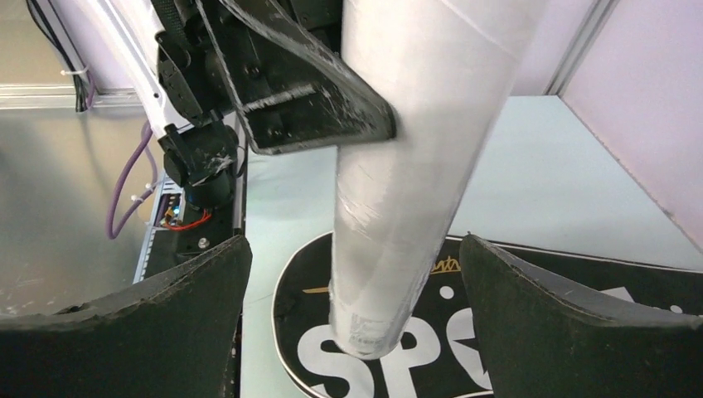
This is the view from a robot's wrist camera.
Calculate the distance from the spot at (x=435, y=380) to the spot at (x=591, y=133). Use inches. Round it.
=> Best guess: 26 inches.
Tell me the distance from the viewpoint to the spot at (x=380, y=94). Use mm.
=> Roughly 123 millimetres from the viewpoint.
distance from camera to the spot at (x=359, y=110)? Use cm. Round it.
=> I'd say 12 centimetres.
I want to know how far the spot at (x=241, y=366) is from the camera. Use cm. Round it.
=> Looks like 40 centimetres.
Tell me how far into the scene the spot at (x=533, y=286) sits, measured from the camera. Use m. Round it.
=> 0.09 metres.
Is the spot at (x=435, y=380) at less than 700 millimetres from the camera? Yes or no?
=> Yes.
